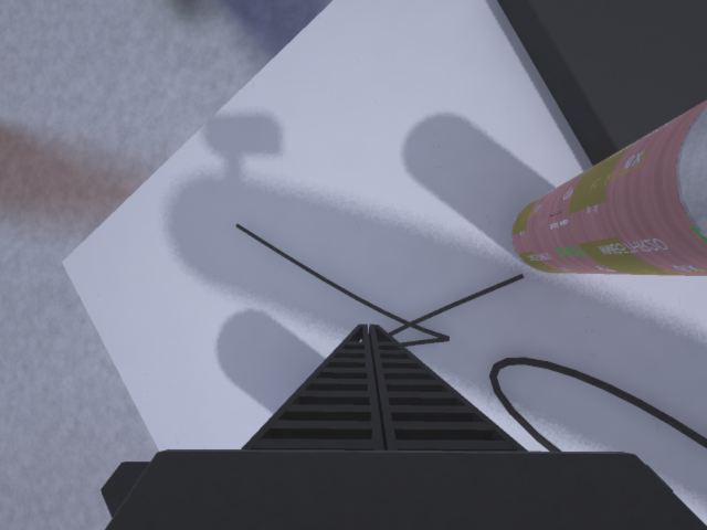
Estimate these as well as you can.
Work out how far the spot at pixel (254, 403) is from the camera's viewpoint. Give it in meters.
~0.239 m.
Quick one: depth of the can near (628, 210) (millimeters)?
~88 mm.
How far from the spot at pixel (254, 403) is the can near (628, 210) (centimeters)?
~27.0 cm.
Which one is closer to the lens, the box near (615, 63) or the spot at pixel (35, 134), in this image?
The box near (615, 63).
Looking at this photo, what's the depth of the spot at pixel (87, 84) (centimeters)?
~141.0 cm.
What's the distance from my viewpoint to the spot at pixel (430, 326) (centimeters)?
~20.8 cm.
